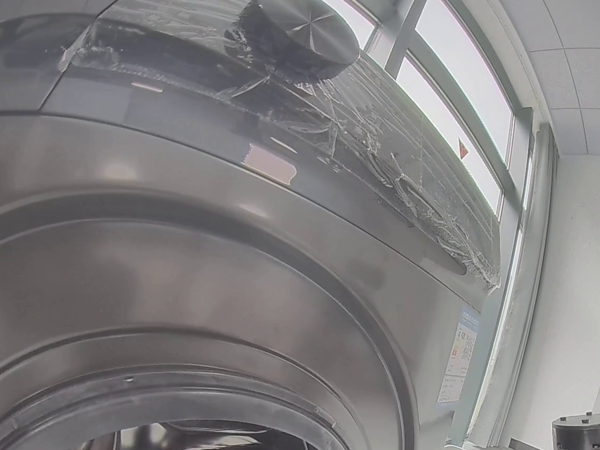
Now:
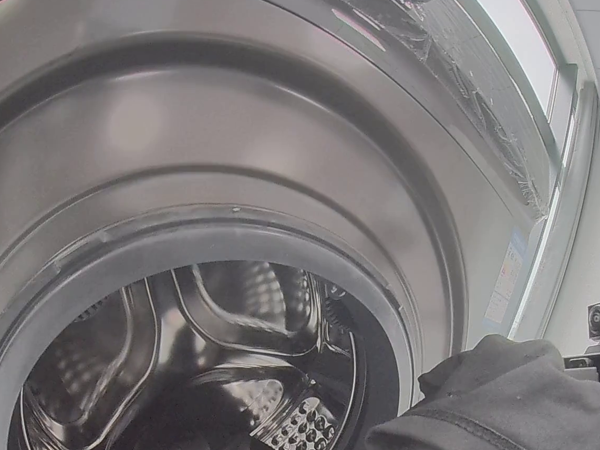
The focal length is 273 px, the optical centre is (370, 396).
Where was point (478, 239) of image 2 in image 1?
[420, 333]
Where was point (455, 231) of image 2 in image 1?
[390, 334]
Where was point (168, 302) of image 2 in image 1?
hidden
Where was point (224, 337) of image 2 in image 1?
[185, 424]
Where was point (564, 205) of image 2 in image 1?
[527, 247]
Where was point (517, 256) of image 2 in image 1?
[469, 333]
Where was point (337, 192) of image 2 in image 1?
[247, 327]
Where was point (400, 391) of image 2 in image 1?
out of view
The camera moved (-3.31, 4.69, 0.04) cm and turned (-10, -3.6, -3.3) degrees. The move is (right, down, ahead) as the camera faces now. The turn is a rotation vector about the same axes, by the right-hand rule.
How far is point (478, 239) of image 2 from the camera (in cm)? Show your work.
Same point in image 1: (420, 333)
Lens distortion: too large to triangulate
Depth by eye ≈ 20.0 cm
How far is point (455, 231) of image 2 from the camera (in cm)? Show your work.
Same point in image 1: (390, 334)
Lens distortion: too large to triangulate
Depth by eye ≈ 17.7 cm
